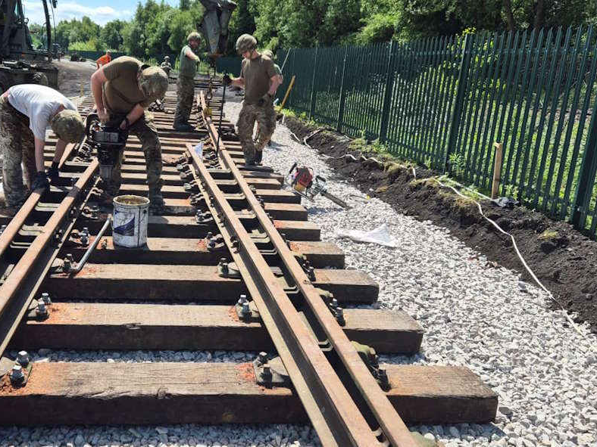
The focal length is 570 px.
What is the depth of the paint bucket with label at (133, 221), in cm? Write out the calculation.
Opposite edges: (130, 194), (130, 248)
True span ~ 39.2 cm
Span in pixels = 248 - 194 = 54 px
Depth = focal length * true span / span in pixels = 570 * 39.2 / 54 = 413.8 cm
